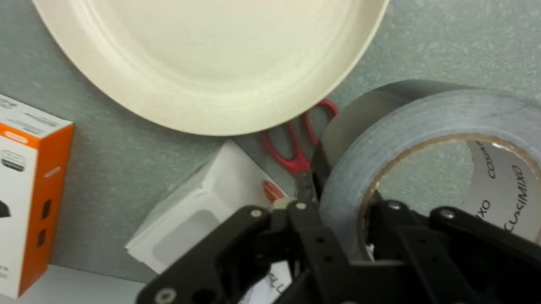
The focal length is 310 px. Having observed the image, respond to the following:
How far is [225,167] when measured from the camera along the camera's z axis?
0.795 feet

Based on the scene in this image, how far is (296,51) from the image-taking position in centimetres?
24.8

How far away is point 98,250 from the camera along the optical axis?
0.355 meters

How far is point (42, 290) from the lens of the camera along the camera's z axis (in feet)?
1.243

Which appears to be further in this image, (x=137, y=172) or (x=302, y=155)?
(x=137, y=172)

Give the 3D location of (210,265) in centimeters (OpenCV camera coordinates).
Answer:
(-1.8, 3.4, 9.3)

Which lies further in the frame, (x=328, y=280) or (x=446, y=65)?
(x=446, y=65)

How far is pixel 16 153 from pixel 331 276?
11.50 inches

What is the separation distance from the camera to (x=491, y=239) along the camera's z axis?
0.341 feet

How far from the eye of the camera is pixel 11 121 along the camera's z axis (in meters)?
0.258

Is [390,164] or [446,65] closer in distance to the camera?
[390,164]

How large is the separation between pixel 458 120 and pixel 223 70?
7.38 inches

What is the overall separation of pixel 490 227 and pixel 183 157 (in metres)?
0.252

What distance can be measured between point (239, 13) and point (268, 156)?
125mm

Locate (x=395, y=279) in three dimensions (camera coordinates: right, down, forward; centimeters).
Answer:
(3.6, 3.7, 9.0)

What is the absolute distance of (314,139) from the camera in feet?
0.914

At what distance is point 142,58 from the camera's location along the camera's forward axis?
0.258 m
